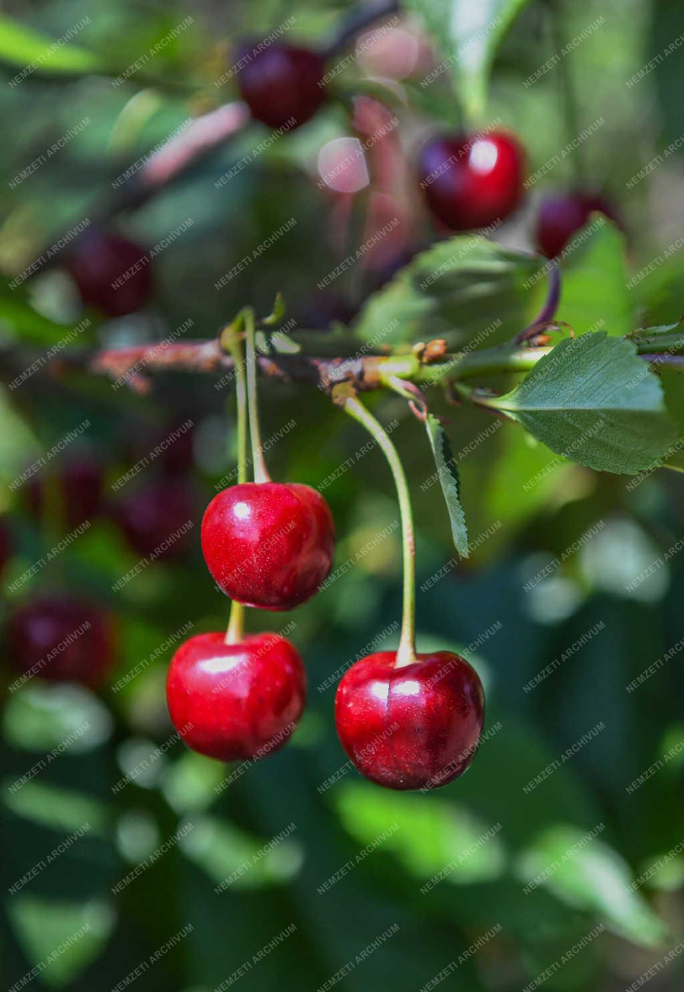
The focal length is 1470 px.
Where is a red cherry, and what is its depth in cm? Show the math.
Location: (410, 718)
Opposite edges: (336, 722), (483, 714)
Size in pixels = sqrt((483 - 336)**2 + (722 - 714)**2) = 147 px
Actual size ~ 2.1 cm
Distance from the camera = focal length * actual size / size in pixels = 1470 * 2.1 / 147 = 21.0 cm
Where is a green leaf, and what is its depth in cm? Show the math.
Location: (594, 405)
Opposite edges: (524, 379), (673, 434)
Size in pixels = sqrt((673 - 524)**2 + (434 - 379)**2) = 159 px
Actual size ~ 2.1 cm
Distance from the camera = focal length * actual size / size in pixels = 1470 * 2.1 / 159 = 19.4 cm
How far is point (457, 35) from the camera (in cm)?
25.5
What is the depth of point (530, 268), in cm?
25.9
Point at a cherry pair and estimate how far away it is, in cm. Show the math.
Location: (258, 577)
Opposite edges: (234, 759), (250, 310)
Size in pixels = sqrt((250 - 234)**2 + (759 - 310)**2) = 449 px
Actual size ~ 6.8 cm
Distance from the camera = focal length * actual size / size in pixels = 1470 * 6.8 / 449 = 22.3 cm
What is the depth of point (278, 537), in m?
0.206
